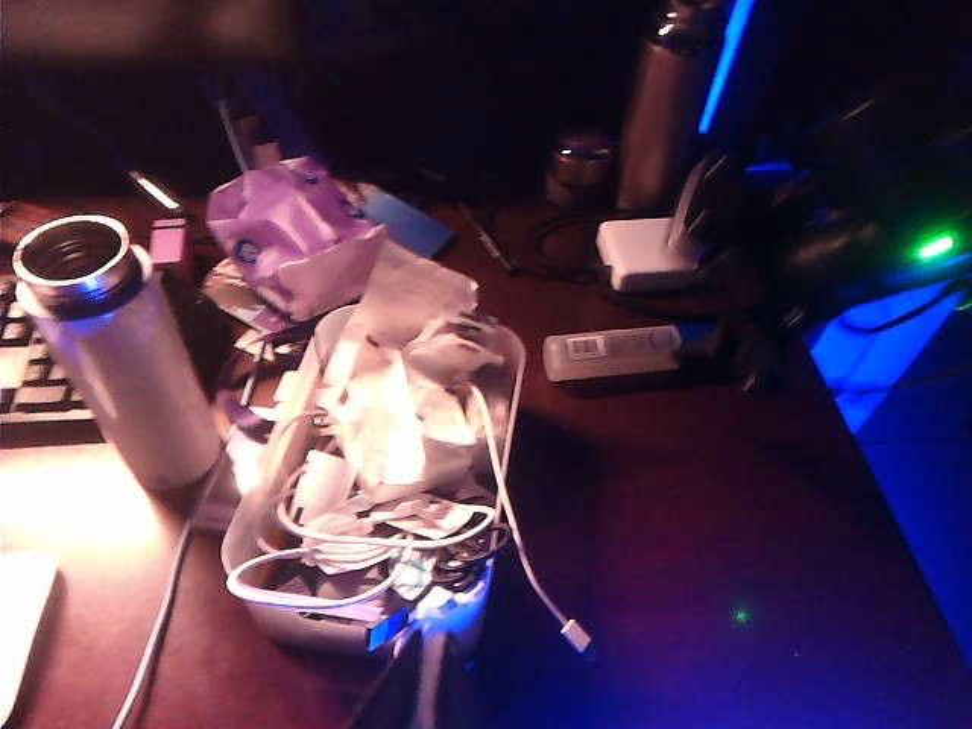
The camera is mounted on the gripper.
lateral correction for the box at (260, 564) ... Left
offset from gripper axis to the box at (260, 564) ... 5.1 inches left, then 8.4 inches down
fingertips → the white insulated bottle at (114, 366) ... 14.6 inches
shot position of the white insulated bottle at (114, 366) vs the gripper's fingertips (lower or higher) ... Higher
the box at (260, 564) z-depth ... 15.7 inches
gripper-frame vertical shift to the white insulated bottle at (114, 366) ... 4.5 inches down
